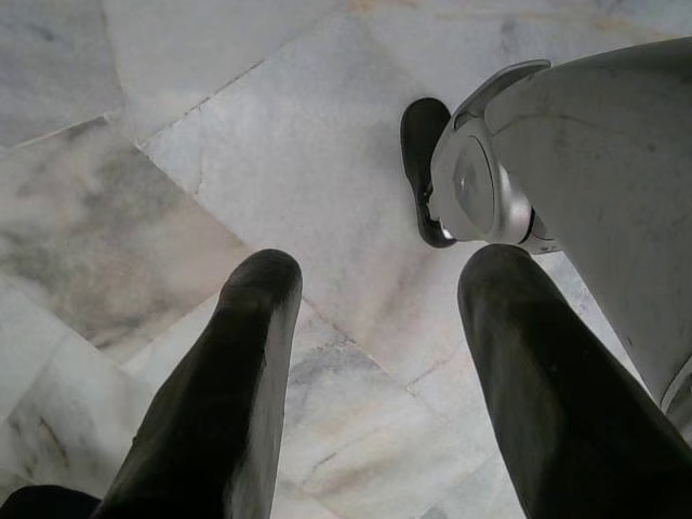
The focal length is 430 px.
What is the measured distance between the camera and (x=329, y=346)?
621 millimetres

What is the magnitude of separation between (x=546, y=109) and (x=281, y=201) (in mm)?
436

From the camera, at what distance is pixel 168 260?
595 mm

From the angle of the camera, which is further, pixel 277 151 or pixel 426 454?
pixel 426 454

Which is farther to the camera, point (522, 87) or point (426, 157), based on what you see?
point (426, 157)

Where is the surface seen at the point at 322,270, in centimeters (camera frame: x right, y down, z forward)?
(-3.7, 1.3, 59.0)

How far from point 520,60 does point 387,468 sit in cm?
60.2

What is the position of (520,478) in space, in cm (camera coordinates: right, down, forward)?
(2.9, 3.8, 7.5)

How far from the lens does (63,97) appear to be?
0.54m

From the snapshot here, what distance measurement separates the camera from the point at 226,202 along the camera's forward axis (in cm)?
56.9

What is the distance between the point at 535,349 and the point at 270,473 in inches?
1.97

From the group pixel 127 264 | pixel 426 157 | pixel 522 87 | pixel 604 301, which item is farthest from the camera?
pixel 127 264

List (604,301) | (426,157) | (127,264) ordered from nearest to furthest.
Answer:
(604,301) < (426,157) < (127,264)

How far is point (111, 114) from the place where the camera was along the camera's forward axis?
539mm

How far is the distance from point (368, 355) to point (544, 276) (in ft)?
1.80

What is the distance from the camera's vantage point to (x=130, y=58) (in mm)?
518

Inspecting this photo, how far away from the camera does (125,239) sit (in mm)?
588

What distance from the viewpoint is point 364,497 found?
696 mm

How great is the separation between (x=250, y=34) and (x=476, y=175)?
39.2cm

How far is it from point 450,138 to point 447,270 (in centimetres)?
31.5

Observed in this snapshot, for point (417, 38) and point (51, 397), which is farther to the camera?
point (51, 397)

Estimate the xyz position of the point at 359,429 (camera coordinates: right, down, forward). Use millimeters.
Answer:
(14, 256, 658)

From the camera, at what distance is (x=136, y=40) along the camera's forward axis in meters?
0.51
